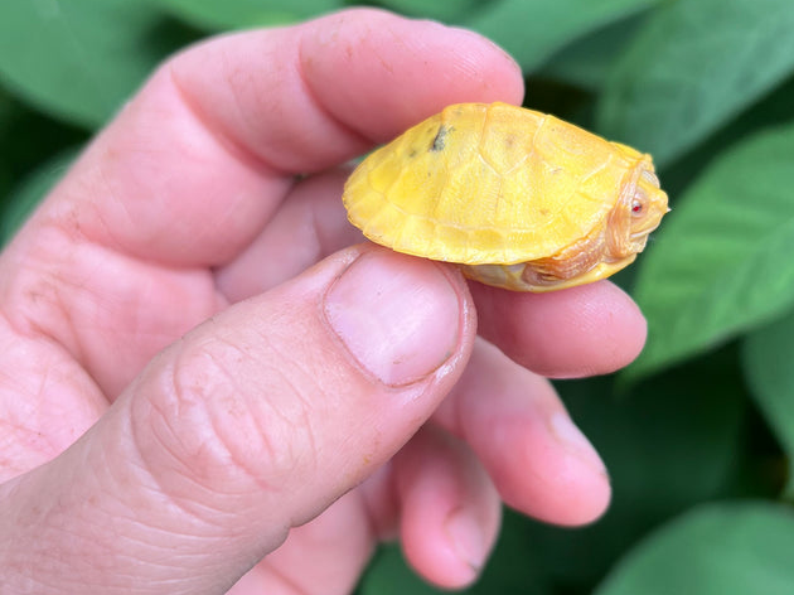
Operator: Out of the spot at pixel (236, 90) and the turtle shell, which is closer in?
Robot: The turtle shell sits closer.
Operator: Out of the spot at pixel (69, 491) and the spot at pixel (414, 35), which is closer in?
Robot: The spot at pixel (69, 491) sits closer.
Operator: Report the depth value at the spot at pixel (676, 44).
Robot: Looks like 154 mm.
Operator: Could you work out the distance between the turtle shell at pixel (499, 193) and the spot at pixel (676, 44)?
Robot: Estimated: 46 mm.
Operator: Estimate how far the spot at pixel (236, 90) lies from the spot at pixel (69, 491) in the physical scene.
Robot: Roughly 58 mm in a straight line.
